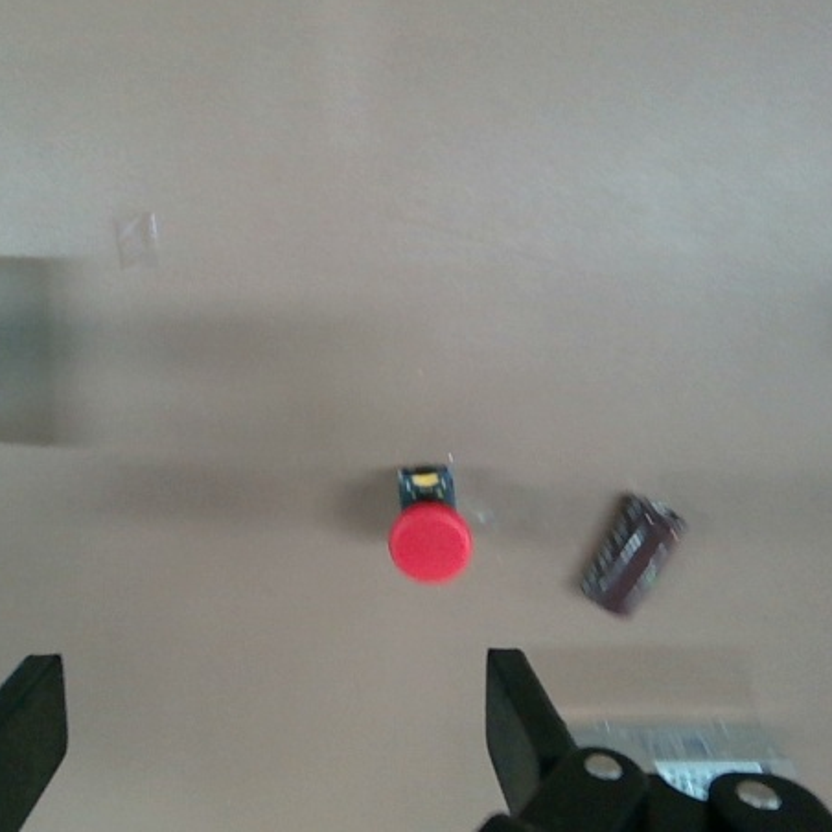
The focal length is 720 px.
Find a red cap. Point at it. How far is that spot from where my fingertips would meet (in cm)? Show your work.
Where the fingertips would meet: at (279, 667), depth ≈ 16.4 cm
Red cap: at (431, 542), depth ≈ 32.9 cm
Forward = object depth - fingertip depth = 32.9 - 16.4 = 16.5 cm
Right of the fingertips ≈ 6.0 cm
Down from the fingertips ≈ 0.4 cm
Distance = sqrt(forward^2 + right^2 + down^2) = sqrt(16.5^2 + 6.0^2 + 0.4^2) = 17.6 cm
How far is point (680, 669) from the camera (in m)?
0.406
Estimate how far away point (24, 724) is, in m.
0.130
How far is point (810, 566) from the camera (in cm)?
38.6
